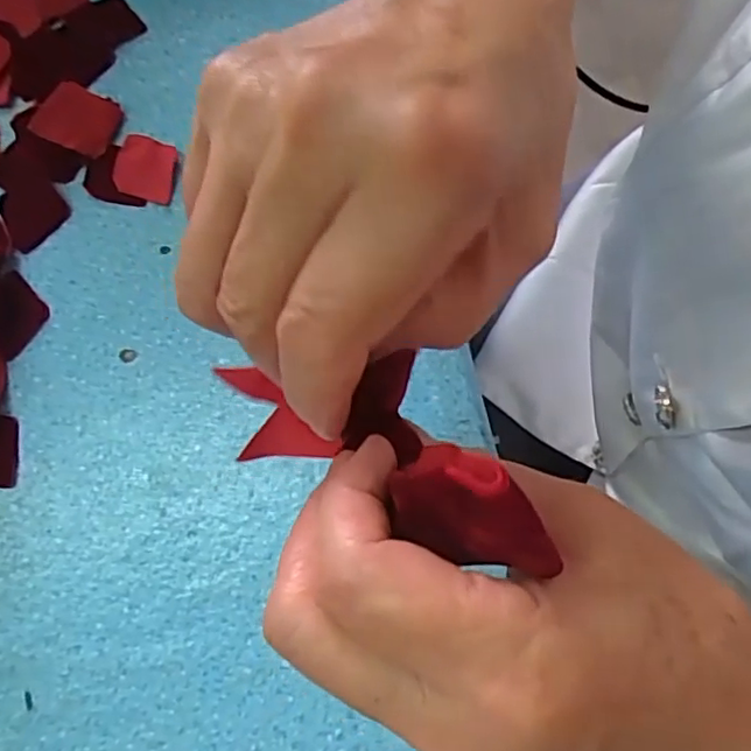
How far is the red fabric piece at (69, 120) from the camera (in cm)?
37.6
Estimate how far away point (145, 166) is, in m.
0.38
